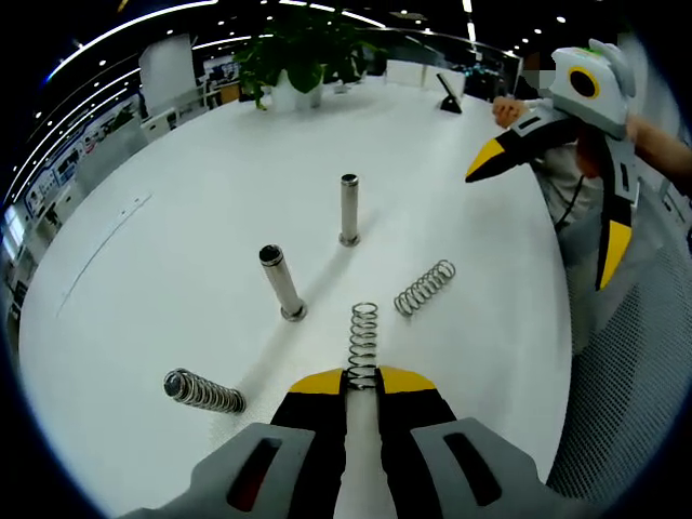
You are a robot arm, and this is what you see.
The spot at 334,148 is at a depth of 32 cm.
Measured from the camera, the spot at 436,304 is 16 cm away.
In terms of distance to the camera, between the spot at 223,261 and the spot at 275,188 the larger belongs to the spot at 275,188.
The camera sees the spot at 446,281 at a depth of 17 cm.
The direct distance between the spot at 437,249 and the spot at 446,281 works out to 3 cm.
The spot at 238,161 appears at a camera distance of 30 cm.
